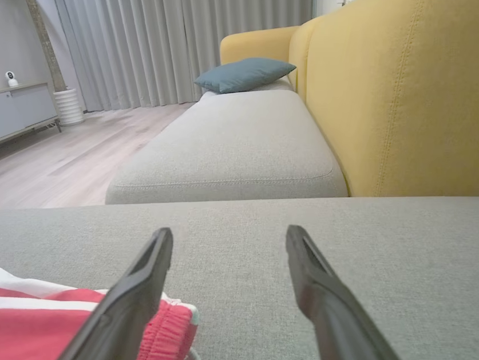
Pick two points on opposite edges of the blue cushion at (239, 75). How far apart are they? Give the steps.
Real size: about 52.4 cm
Edges: (202, 86), (288, 63)
Apparent size = sqrt((288 - 202)^2 + (86 - 63)^2) = 89 px
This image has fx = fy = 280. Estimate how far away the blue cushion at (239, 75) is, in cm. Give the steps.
Distance = focal length * real size / apparent size = 280 * 52.4 / 89 = 164.9 cm
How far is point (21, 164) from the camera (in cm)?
204.3
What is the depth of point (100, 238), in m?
0.372
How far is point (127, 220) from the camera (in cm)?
41.3
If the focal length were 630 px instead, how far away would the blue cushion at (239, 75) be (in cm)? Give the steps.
Distance = focal length * real size / apparent size = 630 * 52.4 / 89 = 370.9 cm
